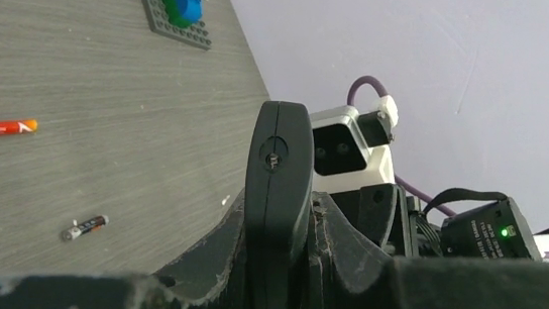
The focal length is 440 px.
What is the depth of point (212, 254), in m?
0.089
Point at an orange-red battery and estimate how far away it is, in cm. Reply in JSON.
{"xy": [7, 126], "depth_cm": 33.5}
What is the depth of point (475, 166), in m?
0.772
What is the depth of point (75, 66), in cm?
43.2
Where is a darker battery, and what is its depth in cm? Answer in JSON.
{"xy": [85, 228], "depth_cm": 36.6}
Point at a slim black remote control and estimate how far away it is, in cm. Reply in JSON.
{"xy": [276, 174], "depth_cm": 8.9}
